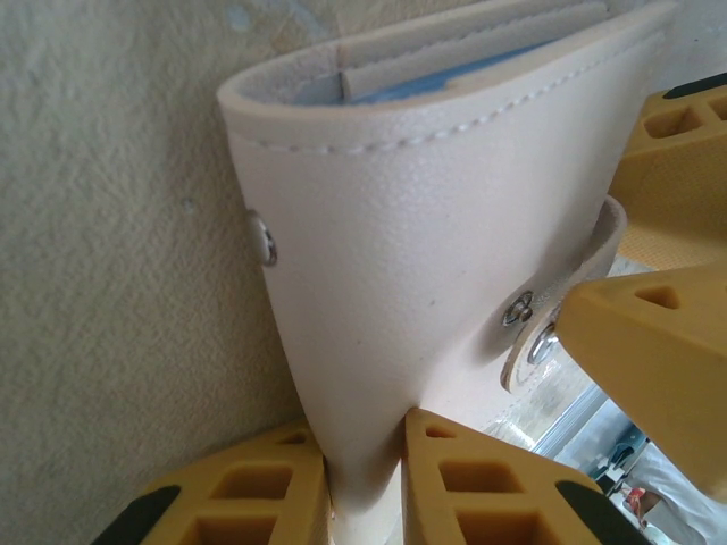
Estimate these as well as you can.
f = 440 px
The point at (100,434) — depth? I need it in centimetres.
6.0 centimetres.
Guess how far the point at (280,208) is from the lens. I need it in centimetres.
4.5 centimetres.
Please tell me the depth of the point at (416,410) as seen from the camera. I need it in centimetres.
8.2 centimetres.
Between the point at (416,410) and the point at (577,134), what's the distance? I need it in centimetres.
5.4 centimetres.
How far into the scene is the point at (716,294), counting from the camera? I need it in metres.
0.069 metres.
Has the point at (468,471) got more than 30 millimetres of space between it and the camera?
Yes.
